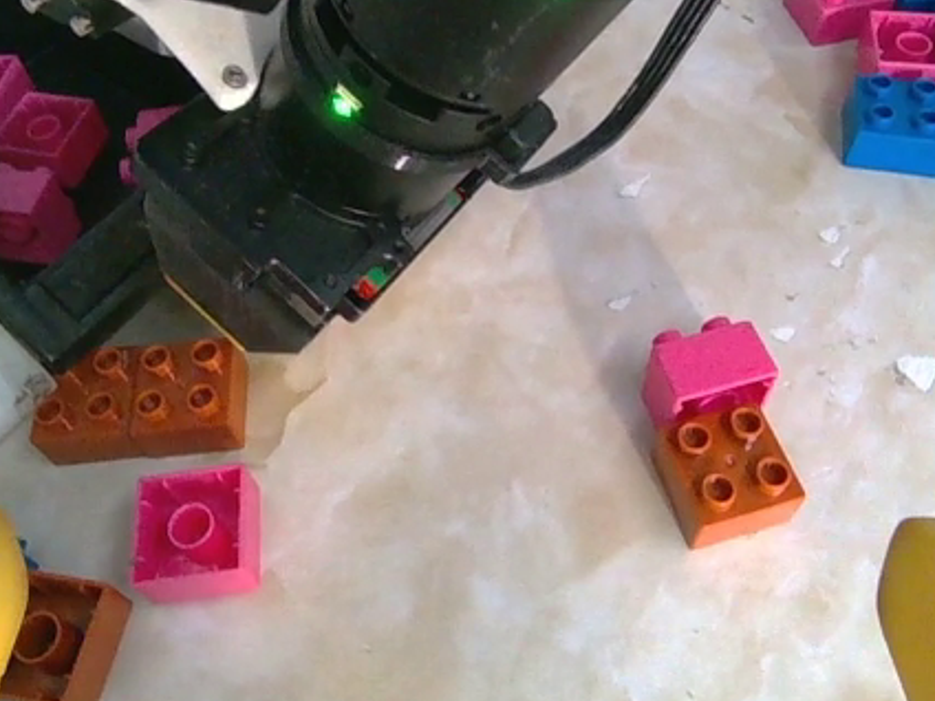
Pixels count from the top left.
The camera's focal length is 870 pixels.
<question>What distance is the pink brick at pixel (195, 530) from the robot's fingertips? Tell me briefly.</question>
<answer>0.177 metres in a straight line.</answer>
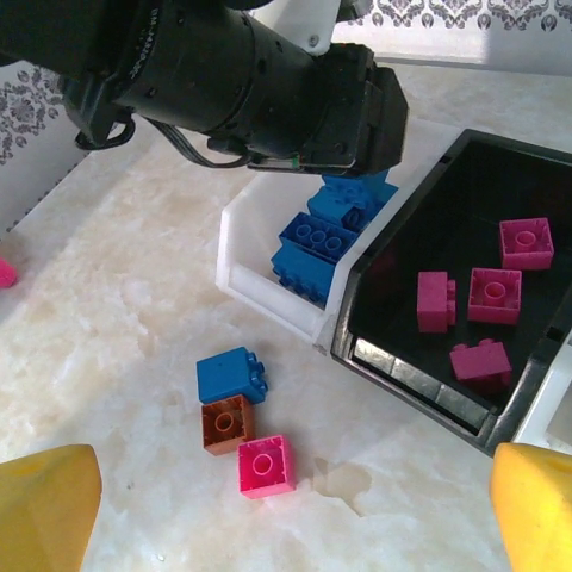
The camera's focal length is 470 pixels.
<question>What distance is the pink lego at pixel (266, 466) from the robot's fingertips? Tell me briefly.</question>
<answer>0.222 metres in a straight line.</answer>
